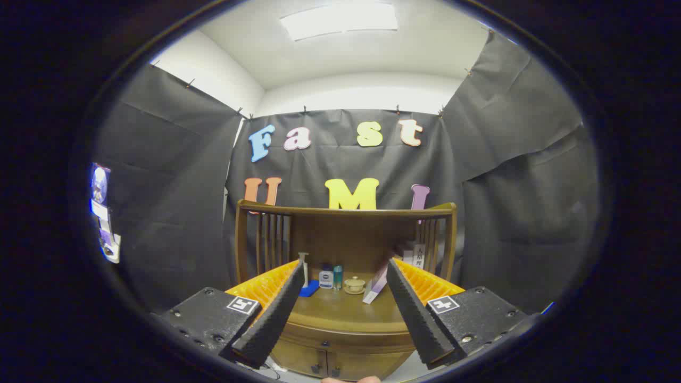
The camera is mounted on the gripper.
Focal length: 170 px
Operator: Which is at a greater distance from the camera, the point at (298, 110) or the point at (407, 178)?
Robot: The point at (298, 110).
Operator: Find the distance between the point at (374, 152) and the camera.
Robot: Roughly 111.2 cm.
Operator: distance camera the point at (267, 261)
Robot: Roughly 52.5 cm.
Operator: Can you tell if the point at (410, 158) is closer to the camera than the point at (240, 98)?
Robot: Yep.
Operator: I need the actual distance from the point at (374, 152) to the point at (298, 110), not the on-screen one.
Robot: Roughly 91.8 cm.
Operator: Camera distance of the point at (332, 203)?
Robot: Roughly 105.3 cm.
